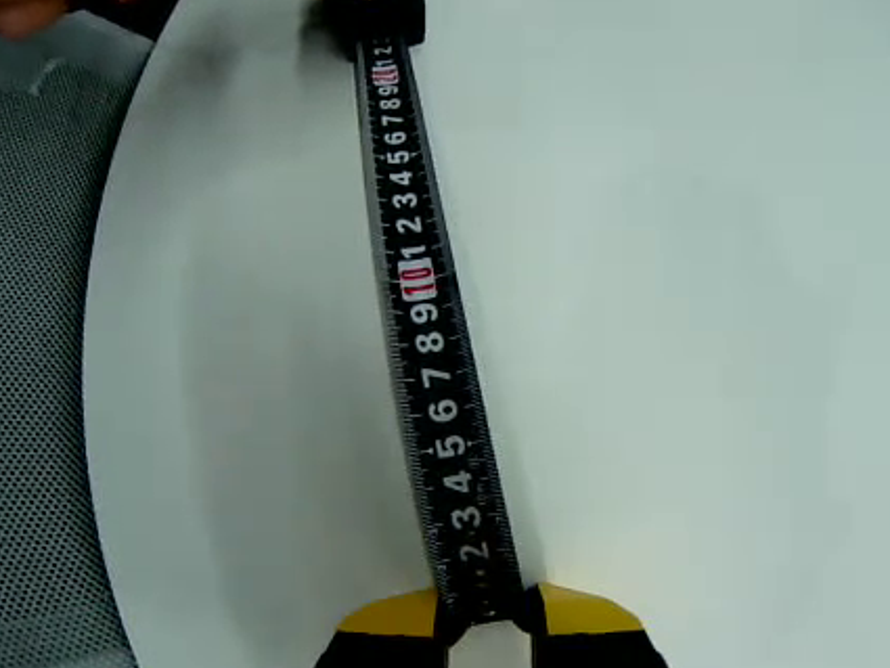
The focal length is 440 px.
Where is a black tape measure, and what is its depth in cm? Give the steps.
Position in the image: (438, 396)
Edge pixels: (389, 339), (466, 323)
Span in pixels = √((466 - 389)² + (339 - 323)²) = 79 px
Real span ≈ 2.3 cm
Depth = focal length · real span / span in pixels = 440 · 2.3 / 79 = 12.8 cm
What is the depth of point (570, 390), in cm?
13.4
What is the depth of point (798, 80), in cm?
15.3
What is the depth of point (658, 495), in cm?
12.8
